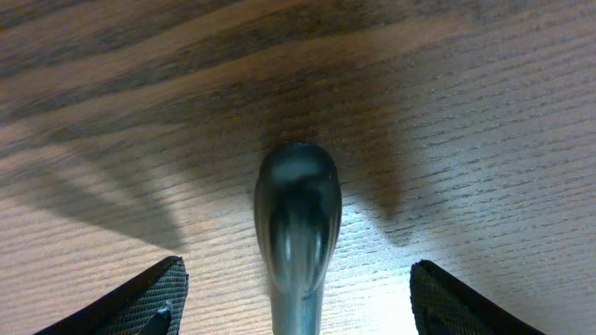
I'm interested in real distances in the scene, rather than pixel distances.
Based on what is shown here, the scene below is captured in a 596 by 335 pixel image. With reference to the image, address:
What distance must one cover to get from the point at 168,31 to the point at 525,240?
13.3 centimetres

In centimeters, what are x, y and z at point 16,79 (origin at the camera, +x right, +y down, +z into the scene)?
(-7.2, -2.2, 7.6)

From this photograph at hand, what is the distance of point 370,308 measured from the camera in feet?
0.41

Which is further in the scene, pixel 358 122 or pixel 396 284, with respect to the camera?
pixel 396 284

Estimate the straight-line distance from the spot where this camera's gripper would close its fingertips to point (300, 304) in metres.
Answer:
0.01

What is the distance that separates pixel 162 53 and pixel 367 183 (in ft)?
0.22

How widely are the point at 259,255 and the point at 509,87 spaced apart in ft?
0.30

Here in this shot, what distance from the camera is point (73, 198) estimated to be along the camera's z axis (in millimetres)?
94

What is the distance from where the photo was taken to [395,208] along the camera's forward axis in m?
0.10

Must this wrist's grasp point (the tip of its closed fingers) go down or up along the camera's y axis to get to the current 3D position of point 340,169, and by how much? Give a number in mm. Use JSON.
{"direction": "up", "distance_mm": 33}

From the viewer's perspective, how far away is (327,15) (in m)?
0.07

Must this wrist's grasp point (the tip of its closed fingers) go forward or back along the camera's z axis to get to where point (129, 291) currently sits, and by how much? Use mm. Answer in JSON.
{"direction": "back", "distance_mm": 27}

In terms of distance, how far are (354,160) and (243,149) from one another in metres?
0.03

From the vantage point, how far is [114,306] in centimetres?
6.2

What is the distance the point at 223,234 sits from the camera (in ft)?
0.34

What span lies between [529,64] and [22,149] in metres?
0.14

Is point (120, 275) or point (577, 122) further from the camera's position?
point (120, 275)

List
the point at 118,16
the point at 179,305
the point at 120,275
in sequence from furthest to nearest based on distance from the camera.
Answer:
the point at 120,275 > the point at 179,305 > the point at 118,16

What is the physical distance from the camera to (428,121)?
0.08 m

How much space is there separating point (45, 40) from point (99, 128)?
0.02 metres

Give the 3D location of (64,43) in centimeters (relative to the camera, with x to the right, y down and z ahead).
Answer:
(-5.6, -3.0, 7.2)

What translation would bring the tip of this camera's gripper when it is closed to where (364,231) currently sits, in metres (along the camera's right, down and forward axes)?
(0.023, -0.012, 0.009)

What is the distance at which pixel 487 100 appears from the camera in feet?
0.27

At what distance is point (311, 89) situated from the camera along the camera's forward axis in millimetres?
79

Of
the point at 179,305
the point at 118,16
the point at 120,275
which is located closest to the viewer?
the point at 118,16

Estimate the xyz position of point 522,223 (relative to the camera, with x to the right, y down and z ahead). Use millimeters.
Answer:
(78, 19, 104)

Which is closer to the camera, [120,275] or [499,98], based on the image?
[499,98]
